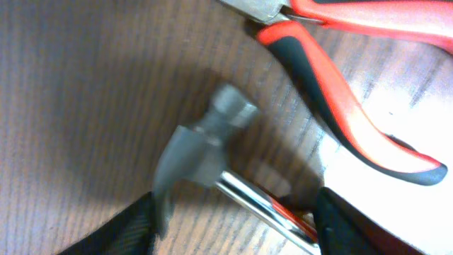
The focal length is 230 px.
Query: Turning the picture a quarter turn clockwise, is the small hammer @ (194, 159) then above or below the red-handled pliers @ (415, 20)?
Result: above
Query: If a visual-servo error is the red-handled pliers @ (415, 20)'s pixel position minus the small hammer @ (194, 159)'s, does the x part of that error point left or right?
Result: right
